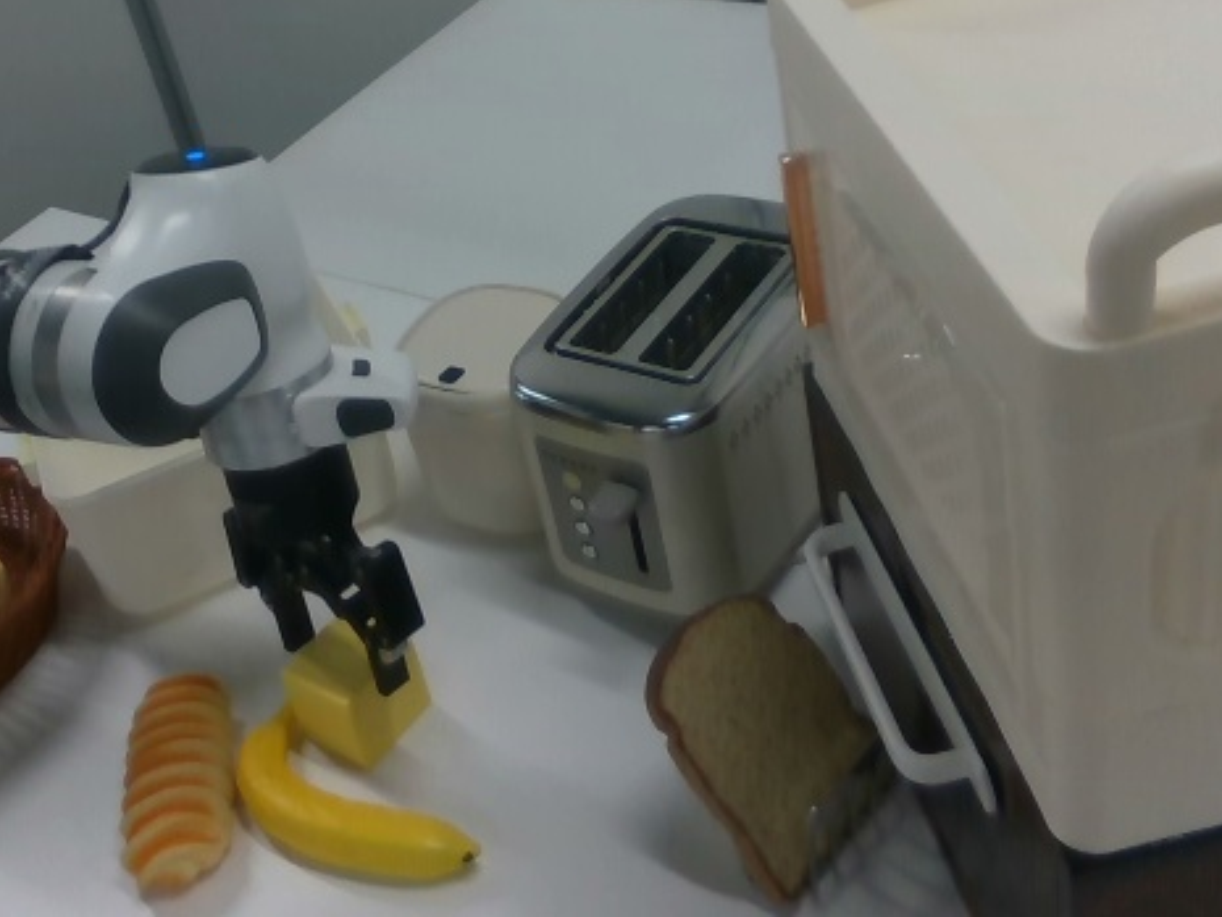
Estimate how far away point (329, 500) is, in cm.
93.2
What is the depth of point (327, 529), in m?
0.935
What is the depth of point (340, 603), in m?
0.949
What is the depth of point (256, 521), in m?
0.932
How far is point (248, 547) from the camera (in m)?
1.018
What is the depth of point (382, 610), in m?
0.926
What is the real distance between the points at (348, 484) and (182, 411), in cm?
16.4
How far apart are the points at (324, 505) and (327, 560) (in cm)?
3.8
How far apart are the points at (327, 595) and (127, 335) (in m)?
0.241
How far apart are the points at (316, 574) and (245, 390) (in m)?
0.137
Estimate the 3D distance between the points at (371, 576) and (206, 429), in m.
0.128
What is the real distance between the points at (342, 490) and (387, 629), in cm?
8.5
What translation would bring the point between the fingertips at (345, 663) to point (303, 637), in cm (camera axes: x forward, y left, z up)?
3.0, 2.9, 1.0
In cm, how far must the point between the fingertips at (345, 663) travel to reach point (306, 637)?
4.3
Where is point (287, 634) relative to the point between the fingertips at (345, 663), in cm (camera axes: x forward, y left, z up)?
2.1, 3.9, 1.4
